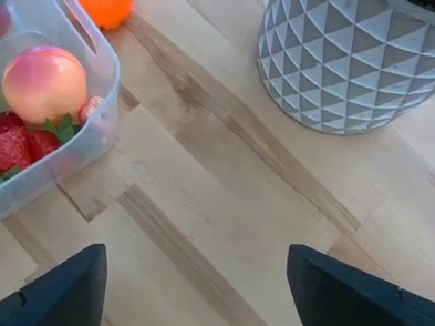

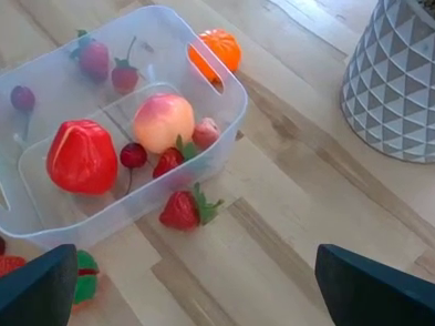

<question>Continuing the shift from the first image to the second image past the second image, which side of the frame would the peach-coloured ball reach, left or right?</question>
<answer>right</answer>
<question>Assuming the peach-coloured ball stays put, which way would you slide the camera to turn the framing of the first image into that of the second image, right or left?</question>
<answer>left</answer>
